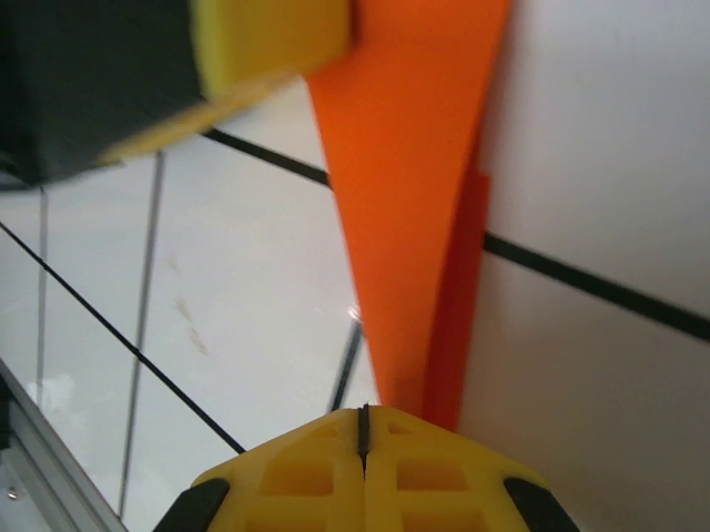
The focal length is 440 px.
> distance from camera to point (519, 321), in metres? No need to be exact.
0.09m
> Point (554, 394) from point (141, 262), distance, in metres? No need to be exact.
0.16m
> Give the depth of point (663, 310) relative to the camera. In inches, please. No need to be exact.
3in
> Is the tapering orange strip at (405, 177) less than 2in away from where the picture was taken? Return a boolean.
false
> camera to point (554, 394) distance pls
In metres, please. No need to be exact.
0.09m
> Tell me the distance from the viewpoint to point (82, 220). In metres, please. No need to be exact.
0.20m
